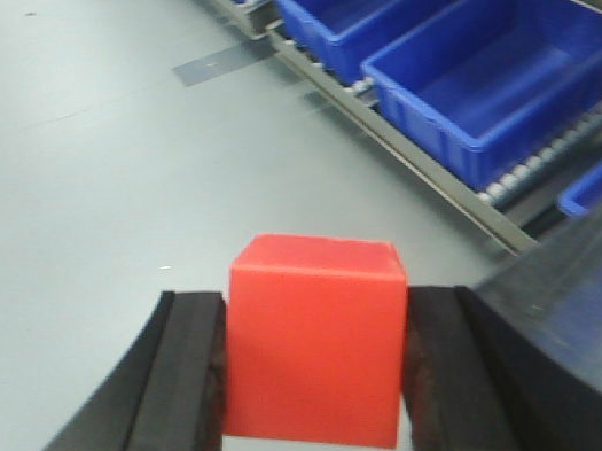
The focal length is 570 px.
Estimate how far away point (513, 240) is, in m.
1.102
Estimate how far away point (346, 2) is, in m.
1.597
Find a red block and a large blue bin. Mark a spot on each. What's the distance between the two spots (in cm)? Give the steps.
Red block: pixel (317, 318), depth ~ 11.2 cm
Large blue bin: pixel (490, 77), depth ~ 131.5 cm
Gap across the image ~ 48.4 cm
Depth gap = 131.5 - 11.2 = 120.3 cm
Total distance = sqrt(gap across the image**2 + depth gap**2) = sqrt(48.4**2 + 120.3**2) = 129.7 cm
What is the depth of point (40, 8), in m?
2.163
